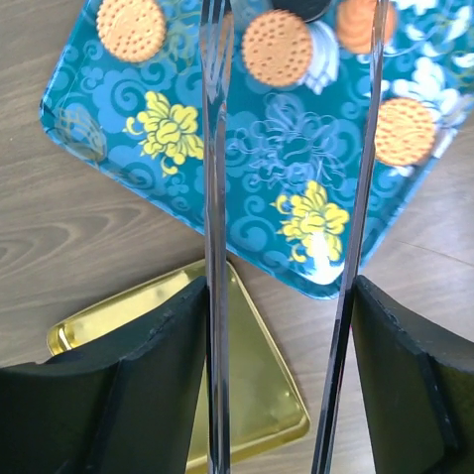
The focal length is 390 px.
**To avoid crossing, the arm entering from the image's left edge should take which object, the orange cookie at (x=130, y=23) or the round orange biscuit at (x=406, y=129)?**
the orange cookie

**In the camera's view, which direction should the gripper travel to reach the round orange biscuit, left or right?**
right

